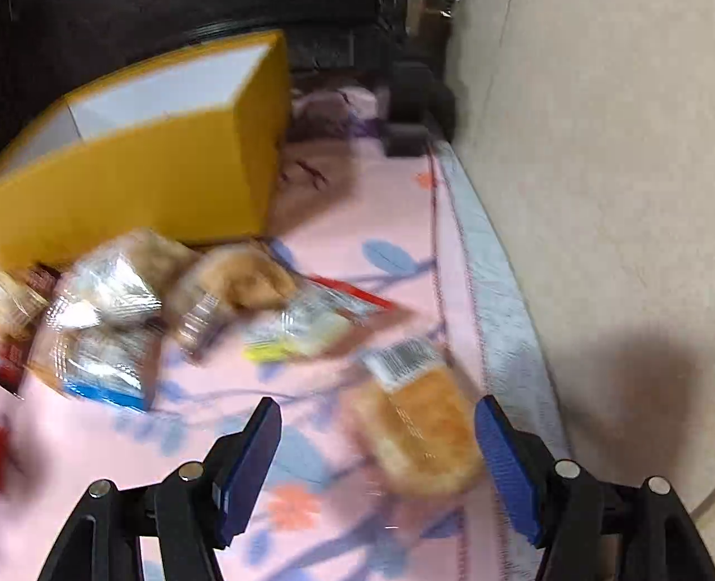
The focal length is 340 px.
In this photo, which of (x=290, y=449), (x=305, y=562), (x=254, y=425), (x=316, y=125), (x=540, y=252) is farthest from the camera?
(x=316, y=125)

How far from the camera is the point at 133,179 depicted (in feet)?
0.598

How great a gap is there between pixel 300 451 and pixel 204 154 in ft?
0.584

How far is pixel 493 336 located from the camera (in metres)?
0.210

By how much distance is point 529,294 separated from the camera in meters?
0.224

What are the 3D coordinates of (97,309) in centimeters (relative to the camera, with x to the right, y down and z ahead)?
(-15.6, 0.8, 16.1)

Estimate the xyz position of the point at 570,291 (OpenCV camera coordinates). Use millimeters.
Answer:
(126, -1, 175)

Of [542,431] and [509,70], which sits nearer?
[542,431]

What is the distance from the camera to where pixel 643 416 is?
0.357 feet

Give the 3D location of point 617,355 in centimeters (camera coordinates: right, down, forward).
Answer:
(12.9, 3.0, 13.3)

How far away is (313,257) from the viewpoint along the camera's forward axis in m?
0.249

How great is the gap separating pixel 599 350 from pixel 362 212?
0.676 feet

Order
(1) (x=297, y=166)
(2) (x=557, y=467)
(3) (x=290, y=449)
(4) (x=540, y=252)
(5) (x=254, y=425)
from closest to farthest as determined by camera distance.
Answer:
1. (2) (x=557, y=467)
2. (5) (x=254, y=425)
3. (3) (x=290, y=449)
4. (4) (x=540, y=252)
5. (1) (x=297, y=166)

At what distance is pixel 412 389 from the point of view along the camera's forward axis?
0.150 meters

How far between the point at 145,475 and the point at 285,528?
0.090 m

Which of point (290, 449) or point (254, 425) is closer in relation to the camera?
point (254, 425)

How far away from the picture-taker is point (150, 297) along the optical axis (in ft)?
0.549

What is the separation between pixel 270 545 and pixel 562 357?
20.0 cm

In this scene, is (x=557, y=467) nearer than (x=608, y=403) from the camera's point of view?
Yes

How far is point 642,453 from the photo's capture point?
4.10 inches

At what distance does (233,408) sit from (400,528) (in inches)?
4.45

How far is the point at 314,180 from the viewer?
30.9cm

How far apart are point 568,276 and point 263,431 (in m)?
0.183
